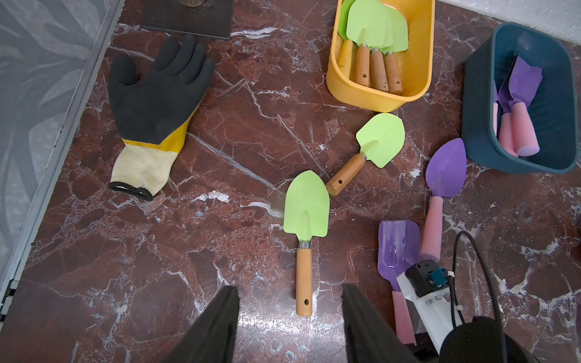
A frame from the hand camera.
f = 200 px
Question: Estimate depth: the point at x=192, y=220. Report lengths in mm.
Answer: 300 mm

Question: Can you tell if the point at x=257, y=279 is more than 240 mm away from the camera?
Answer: yes

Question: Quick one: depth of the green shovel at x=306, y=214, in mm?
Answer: 321 mm

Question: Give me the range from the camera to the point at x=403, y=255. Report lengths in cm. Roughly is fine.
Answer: 32 cm

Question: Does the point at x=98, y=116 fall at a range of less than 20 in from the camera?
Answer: yes

